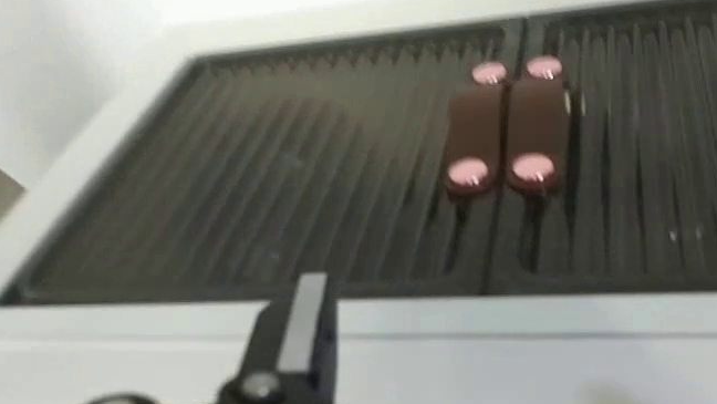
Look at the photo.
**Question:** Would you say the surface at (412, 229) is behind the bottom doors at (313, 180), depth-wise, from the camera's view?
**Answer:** Nope.

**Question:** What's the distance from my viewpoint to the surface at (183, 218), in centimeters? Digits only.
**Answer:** 35

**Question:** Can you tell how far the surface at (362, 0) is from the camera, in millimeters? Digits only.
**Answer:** 503

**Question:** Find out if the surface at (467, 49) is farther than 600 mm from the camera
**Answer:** Nope.

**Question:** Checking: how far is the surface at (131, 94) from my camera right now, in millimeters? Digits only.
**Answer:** 463

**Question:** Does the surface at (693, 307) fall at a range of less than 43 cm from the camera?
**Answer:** Yep.

